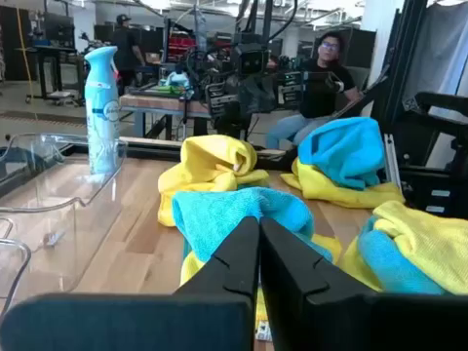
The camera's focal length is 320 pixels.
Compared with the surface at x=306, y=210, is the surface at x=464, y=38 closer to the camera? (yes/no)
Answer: No
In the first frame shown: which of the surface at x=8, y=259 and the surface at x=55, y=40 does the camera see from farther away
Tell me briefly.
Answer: The surface at x=55, y=40 is further away.
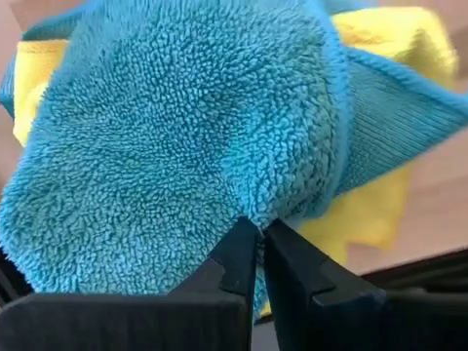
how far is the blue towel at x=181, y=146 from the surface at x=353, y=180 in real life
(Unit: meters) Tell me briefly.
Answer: About 0.061 meters apart.
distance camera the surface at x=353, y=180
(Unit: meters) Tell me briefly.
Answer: Approximately 0.109 meters.
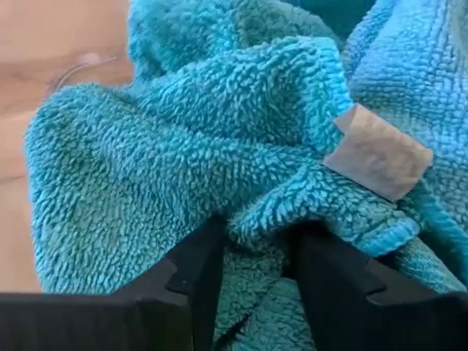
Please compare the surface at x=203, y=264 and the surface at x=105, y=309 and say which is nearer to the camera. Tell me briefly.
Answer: That would be the surface at x=105, y=309.
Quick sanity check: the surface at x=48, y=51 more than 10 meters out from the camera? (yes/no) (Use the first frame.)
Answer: No
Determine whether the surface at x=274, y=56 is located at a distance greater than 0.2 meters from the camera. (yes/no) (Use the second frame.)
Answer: No
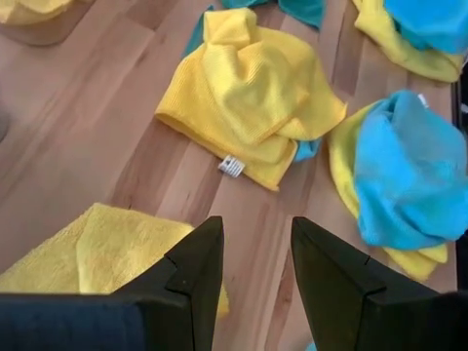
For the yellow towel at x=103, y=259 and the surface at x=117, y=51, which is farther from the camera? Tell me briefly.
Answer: The surface at x=117, y=51 is deeper.
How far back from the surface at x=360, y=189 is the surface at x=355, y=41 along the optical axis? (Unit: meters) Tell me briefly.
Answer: Roughly 0.145 meters farther from the camera.
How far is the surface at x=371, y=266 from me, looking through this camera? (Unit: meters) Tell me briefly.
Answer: 0.069 meters or so.
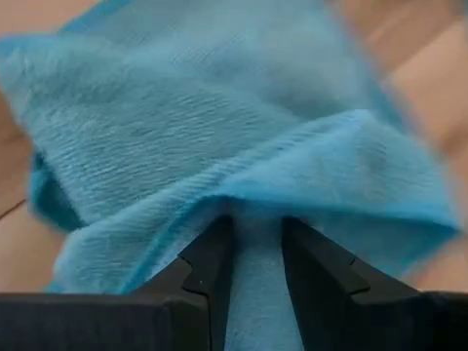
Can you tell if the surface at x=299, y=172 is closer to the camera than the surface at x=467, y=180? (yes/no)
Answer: Yes
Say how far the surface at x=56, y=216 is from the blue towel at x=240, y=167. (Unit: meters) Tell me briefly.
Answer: Just about 0.063 meters.
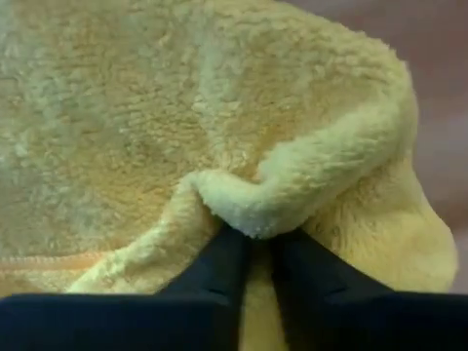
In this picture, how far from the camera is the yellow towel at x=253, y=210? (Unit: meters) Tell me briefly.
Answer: Around 0.090 meters.
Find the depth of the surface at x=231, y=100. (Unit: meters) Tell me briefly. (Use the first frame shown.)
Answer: The camera is 0.568 meters from the surface at x=231, y=100.
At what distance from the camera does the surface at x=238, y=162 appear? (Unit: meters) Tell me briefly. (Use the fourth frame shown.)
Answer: Somewhere near 0.316 meters.
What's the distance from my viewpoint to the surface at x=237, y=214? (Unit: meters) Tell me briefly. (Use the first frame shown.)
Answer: It's roughly 0.290 meters from the lens.
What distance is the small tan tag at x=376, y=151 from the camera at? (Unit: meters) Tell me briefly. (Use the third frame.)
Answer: 0.084 meters.
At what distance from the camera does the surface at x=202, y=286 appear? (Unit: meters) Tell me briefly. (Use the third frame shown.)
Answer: It's about 0.067 meters away.
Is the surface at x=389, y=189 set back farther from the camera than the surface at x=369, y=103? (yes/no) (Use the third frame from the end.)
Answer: No
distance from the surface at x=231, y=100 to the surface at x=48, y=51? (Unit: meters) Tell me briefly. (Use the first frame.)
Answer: I get 4.701 meters.
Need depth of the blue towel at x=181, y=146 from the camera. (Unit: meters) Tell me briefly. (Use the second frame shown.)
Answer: I'd say 0.110 meters.
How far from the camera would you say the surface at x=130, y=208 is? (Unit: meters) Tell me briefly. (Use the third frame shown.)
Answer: It's about 0.103 meters away.
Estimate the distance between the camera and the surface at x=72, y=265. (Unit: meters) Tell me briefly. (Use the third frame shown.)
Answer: Approximately 0.099 meters.
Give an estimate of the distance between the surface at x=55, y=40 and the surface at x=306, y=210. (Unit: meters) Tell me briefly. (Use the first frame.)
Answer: I'd say 4.939 meters.
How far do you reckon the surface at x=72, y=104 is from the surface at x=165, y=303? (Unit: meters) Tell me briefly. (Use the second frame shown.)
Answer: It comes to 0.103 meters.
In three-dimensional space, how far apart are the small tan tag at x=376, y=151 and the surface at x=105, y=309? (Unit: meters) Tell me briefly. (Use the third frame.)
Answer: Around 0.075 meters, point to point.
